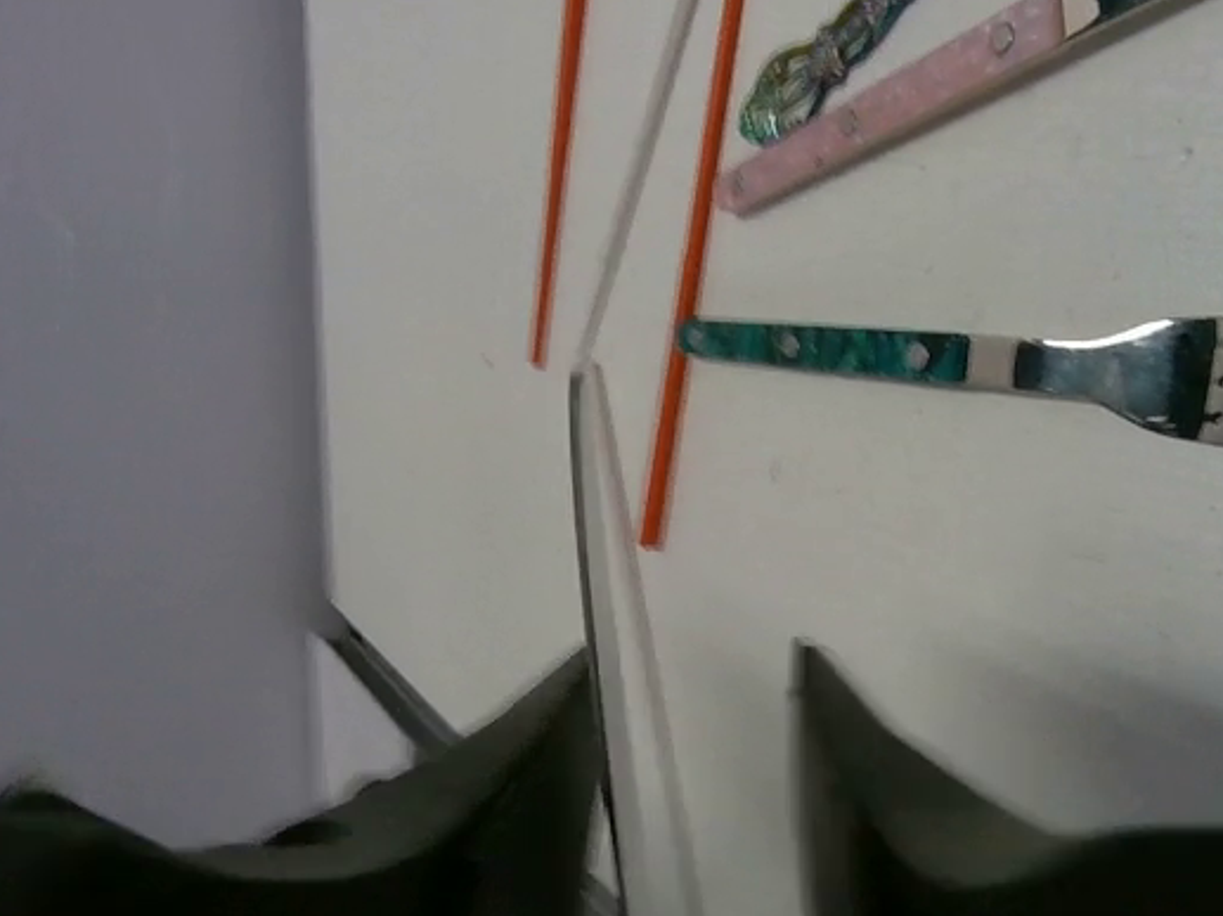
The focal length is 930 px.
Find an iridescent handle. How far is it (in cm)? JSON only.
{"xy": [900, 356], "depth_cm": 22.9}
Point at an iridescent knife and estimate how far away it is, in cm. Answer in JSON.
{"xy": [1037, 31], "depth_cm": 19.4}
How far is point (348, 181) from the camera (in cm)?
53.1
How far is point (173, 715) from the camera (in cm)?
66.5
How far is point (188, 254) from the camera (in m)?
0.584
